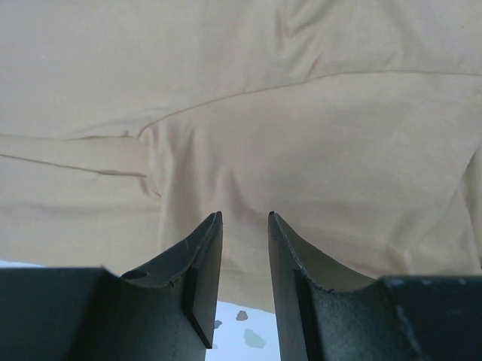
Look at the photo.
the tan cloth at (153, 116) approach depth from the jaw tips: 3.5 inches
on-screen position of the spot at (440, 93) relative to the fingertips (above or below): above
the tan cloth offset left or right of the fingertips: 2.6 inches to the left
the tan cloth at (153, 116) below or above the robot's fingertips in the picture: above
